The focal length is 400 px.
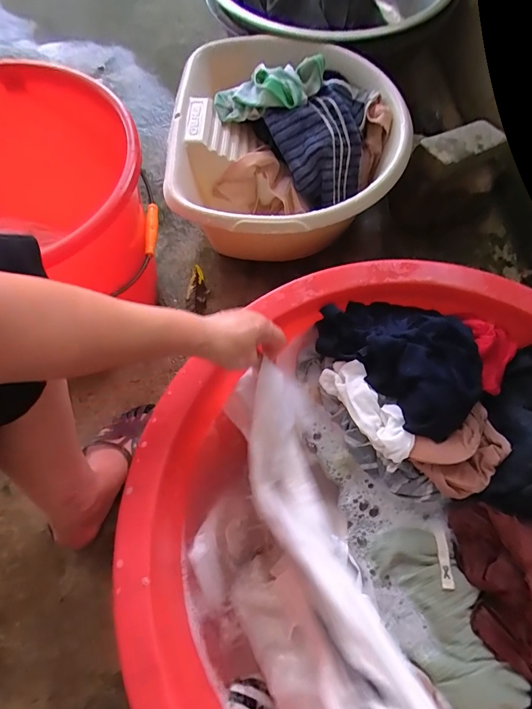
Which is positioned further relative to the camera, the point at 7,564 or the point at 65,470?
the point at 7,564

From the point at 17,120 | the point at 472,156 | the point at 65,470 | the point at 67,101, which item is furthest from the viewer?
the point at 472,156

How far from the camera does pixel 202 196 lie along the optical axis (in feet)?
2.383

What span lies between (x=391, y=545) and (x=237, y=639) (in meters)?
0.215

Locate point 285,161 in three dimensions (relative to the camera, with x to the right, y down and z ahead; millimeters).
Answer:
(34, -331, 683)

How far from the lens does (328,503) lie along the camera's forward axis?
525 mm

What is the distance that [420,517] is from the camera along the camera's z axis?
1.695 feet

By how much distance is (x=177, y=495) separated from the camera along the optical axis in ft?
1.639

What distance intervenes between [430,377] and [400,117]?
479 millimetres

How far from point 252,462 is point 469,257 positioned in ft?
1.972

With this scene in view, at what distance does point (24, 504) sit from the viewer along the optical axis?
0.578 m

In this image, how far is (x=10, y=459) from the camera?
38.4 cm

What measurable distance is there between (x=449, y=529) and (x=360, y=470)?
0.419 ft

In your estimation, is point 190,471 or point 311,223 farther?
point 311,223

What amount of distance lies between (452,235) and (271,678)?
2.547 ft

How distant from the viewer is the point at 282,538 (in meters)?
0.427

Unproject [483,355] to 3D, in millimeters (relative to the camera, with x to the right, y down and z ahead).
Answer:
(288, 1, 527)

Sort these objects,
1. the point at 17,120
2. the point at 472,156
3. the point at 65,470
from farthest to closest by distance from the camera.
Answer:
the point at 472,156, the point at 17,120, the point at 65,470

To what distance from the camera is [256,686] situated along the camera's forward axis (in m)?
0.457

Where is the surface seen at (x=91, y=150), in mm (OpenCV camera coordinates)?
(-283, -332, 644)

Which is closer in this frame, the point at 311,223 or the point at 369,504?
the point at 369,504

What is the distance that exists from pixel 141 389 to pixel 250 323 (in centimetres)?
31.9

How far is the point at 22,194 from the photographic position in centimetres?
74.6
